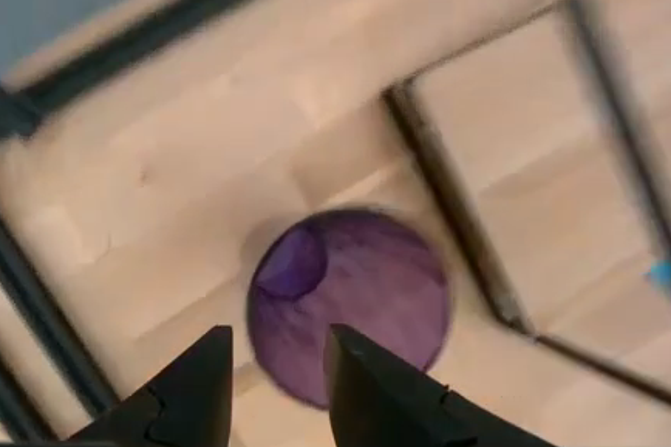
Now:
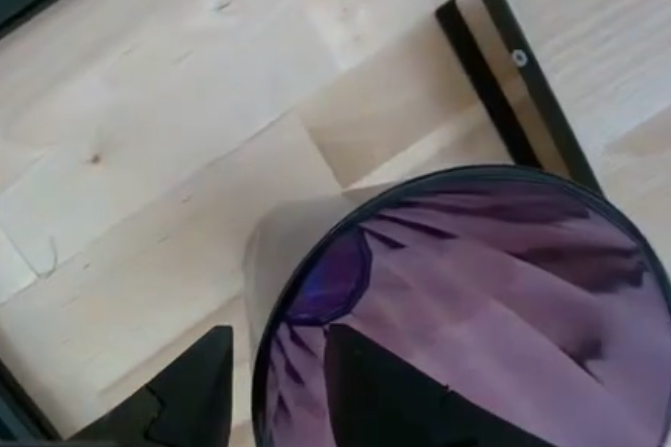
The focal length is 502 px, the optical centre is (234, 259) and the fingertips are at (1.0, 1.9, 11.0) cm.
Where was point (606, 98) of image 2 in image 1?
[483, 159]
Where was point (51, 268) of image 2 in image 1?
[106, 251]
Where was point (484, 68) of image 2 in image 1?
[411, 133]
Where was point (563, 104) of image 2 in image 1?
[454, 162]
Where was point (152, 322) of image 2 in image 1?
[174, 293]
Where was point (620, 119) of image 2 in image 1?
[491, 174]
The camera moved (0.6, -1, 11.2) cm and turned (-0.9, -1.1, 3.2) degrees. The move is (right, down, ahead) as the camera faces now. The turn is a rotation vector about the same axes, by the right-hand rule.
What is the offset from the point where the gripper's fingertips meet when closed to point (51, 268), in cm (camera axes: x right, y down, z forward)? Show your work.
Same point in image 1: (106, 251)
Lens distortion: small
Without the rotation = (106, 251) rotated by (0.9, 1.1, -3.2) degrees = (116, 250)
Disparity in x = 116 - 51 = 65 px
Pixels from centre = 116 - 234 = -118 px
Depth = (focal length * move right - pixels from centre * move ahead) / disparity = (502 * 0.6 - (-118) * 11.2) / 65 = (301.2 - (-1321.6)) / 65 = 1622.8 / 65 = 25.0 cm
Right of the camera = (x - centre x) * depth / focal length = (51 - 234) * 25.0 / 502 = -9.1 cm
Down from the camera = (y - centre y) * depth / focal length = (268 - 259) * 25.0 / 502 = 0.4 cm
From the fingertips = (right, down, depth) - fingertips = (-9.1, 0.4, 25.0) - (1.0, 1.9, 11.0) = (-10.1, -1.5, 14.0) cm
Between the fingers? no
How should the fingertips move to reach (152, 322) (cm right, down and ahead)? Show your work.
Same point in image 1: (174, 293)
Lens distortion: small
Without the rotation = (174, 293) rotated by (0.9, 1.1, -3.2) degrees = (186, 288)
Disparity in x = 186 - 152 = 34 px
Pixels from centre = 186 - 234 = -48 px
Depth = (focal length * move right - pixels from centre * move ahead) / disparity = (502 * 0.6 - (-48) * 11.2) / 34 = (301.2 - (-537.6)) / 34 = 838.8 / 34 = 24.7 cm
Right of the camera = (x - centre x) * depth / focal length = (152 - 234) * 24.7 / 502 = -4.0 cm
Down from the camera = (y - centre y) * depth / focal length = (322 - 259) * 24.7 / 502 = 3.1 cm
From the fingertips = (right, down, depth) - fingertips = (-4.0, 3.1, 24.7) - (1.0, 1.9, 11.0) = (-5.0, 1.2, 13.7) cm
Between the fingers? no
